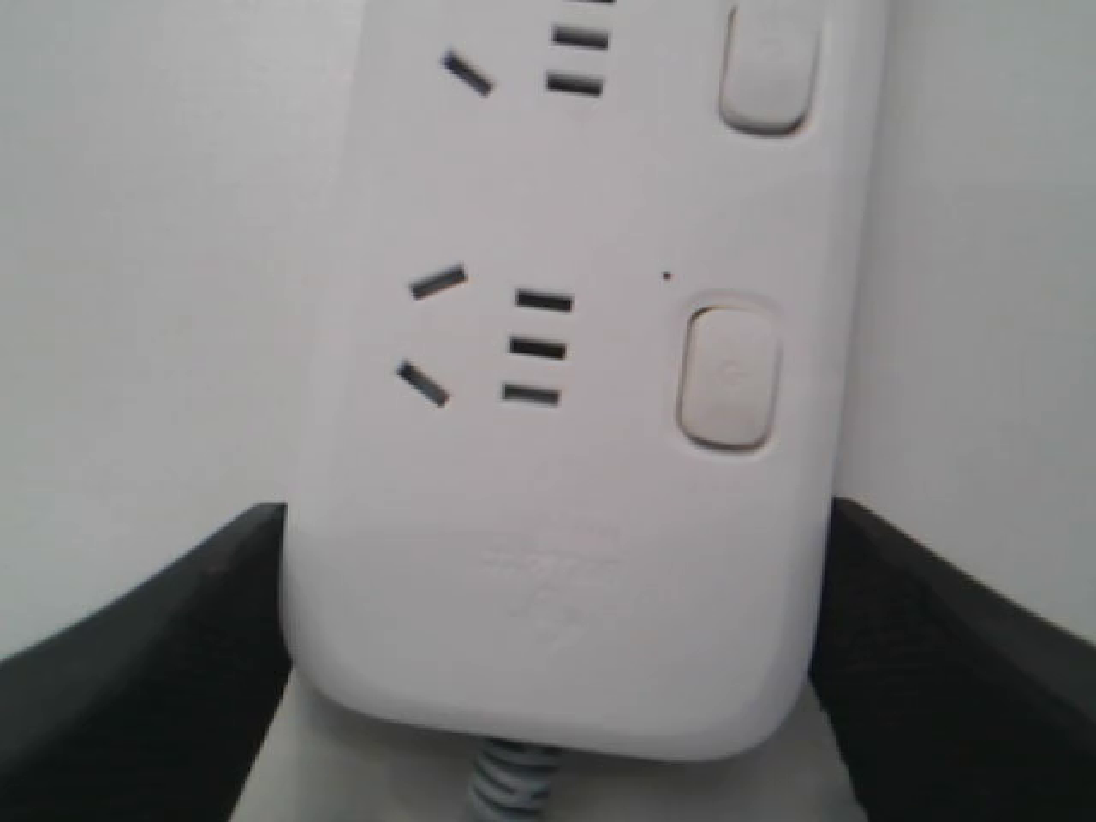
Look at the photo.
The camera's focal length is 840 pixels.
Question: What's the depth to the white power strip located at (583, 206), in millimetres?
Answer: 113

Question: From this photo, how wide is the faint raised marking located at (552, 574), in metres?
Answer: 0.014

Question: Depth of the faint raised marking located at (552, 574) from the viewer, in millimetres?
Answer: 109

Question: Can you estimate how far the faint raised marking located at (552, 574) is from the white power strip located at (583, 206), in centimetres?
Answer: 4.9

